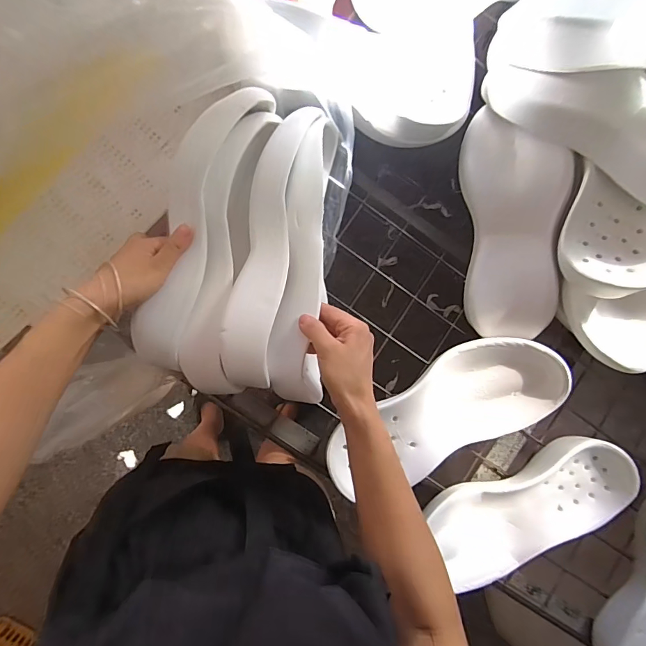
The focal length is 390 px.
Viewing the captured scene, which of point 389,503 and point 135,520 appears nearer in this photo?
point 389,503

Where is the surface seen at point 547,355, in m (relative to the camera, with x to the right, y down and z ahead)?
(0.271, 0.039, 0.476)

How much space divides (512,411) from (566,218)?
0.242m

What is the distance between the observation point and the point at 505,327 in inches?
19.43

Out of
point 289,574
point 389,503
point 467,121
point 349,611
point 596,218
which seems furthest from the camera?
point 467,121

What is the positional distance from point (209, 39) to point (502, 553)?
65.7 cm

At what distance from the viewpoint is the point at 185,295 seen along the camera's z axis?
0.401 m

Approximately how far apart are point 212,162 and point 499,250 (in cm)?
34.6

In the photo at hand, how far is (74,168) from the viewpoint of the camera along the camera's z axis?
459mm

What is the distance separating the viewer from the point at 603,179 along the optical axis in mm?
441

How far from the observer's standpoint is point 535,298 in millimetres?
475

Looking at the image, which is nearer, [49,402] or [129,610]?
[129,610]

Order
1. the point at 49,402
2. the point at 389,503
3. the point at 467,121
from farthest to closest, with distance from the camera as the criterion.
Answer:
the point at 467,121 > the point at 389,503 > the point at 49,402

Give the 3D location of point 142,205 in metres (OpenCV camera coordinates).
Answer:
(-0.220, -0.143, 0.480)

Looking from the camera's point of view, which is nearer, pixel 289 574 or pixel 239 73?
pixel 289 574

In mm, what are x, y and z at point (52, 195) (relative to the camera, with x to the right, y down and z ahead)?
(-314, -148, 457)

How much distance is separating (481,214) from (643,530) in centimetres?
49.3

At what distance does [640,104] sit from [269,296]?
0.447 meters

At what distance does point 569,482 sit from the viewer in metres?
0.529

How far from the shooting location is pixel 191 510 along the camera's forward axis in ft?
1.380

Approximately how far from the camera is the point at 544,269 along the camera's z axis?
1.539 ft

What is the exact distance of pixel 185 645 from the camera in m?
0.216

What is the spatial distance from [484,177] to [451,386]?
0.872ft
